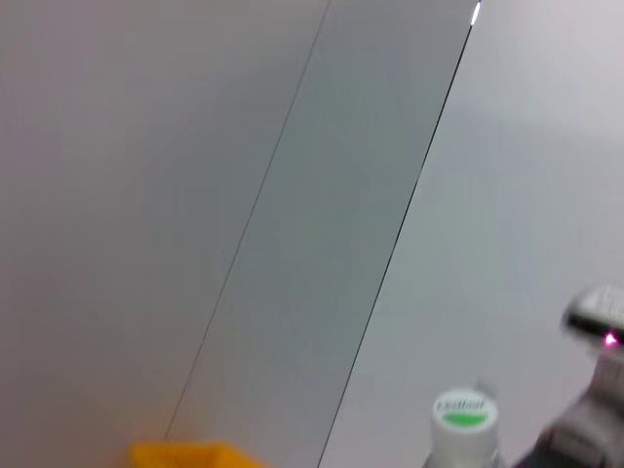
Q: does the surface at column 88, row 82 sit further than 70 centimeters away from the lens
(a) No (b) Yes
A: (a)
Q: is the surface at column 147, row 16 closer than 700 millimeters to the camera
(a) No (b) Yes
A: (b)
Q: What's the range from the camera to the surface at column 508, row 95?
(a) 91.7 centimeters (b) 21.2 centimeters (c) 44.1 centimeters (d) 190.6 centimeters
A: (a)
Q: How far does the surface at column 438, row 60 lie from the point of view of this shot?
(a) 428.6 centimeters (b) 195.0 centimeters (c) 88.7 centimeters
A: (c)
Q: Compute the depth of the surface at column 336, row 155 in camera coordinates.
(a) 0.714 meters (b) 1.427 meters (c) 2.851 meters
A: (a)
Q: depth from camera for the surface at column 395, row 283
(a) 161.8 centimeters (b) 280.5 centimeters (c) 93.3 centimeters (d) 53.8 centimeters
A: (c)
